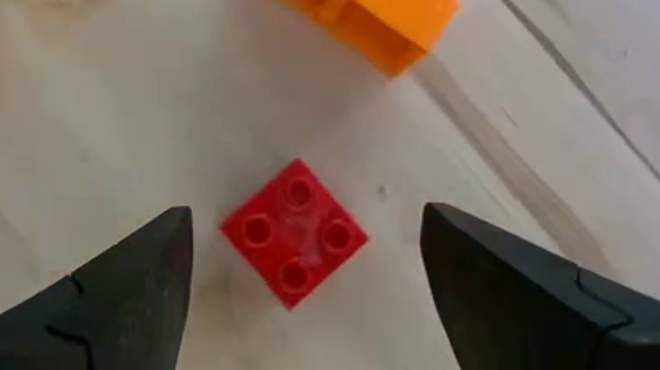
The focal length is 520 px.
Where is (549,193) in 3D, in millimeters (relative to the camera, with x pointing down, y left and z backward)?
(3, -73, -187)

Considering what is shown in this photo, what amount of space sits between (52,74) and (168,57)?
0.04 meters

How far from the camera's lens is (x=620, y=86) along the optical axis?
0.636ft

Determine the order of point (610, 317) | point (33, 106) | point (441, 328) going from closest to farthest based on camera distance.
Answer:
point (610, 317) → point (33, 106) → point (441, 328)

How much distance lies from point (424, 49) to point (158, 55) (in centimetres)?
8.4

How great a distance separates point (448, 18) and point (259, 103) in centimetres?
6.3

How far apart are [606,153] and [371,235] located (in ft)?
0.29

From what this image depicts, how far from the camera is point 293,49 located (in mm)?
173

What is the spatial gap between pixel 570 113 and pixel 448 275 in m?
0.12

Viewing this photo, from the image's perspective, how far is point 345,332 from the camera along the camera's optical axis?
0.565ft

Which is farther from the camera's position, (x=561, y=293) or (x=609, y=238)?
(x=609, y=238)

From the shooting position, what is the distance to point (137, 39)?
0.538ft

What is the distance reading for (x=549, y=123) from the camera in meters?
0.19

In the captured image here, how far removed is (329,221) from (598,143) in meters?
0.10

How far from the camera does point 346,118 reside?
0.17 m

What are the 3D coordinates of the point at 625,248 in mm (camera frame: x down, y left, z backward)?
(21, -99, -191)

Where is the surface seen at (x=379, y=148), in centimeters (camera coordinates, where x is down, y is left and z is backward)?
(-1.2, -1.6, -17.7)

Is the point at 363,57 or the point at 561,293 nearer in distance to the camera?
the point at 561,293

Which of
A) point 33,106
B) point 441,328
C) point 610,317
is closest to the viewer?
point 610,317

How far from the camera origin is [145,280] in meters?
0.07

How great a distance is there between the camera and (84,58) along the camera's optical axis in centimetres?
16.1

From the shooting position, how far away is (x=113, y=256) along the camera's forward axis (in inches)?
3.12
